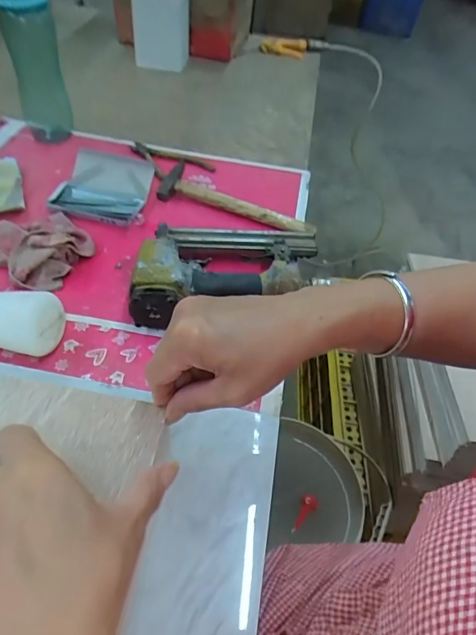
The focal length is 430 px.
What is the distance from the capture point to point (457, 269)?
13.04 inches

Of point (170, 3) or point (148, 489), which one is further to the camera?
point (170, 3)

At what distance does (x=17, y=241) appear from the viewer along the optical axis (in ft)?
1.84

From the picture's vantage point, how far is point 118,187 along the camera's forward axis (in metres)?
0.65

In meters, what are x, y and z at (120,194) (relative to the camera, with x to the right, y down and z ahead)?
(-0.175, -0.183, 0.644)

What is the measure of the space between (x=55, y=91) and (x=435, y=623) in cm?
84.5

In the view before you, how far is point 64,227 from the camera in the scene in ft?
1.90

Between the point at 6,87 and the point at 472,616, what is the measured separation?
847mm

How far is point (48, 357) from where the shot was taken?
45.6 cm

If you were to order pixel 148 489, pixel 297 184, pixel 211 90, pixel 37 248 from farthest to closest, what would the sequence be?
pixel 211 90 > pixel 297 184 > pixel 37 248 > pixel 148 489

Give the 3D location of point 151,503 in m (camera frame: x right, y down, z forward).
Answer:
(-0.049, 0.105, 0.244)

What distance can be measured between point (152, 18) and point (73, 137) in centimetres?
34.4

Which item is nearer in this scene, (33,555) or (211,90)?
(33,555)

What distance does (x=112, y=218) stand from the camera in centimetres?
61.8

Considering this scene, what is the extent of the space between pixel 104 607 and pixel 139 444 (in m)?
0.12

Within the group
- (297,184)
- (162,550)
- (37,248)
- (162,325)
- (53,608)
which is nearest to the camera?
(53,608)

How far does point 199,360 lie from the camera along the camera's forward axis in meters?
0.27

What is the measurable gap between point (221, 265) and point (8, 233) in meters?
0.29

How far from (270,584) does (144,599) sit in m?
0.13

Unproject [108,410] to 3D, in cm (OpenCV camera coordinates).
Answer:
(-9.2, 6.6, 30.8)

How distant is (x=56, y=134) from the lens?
0.76 metres

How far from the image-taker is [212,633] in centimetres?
30.4

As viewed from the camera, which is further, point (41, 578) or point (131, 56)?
point (131, 56)
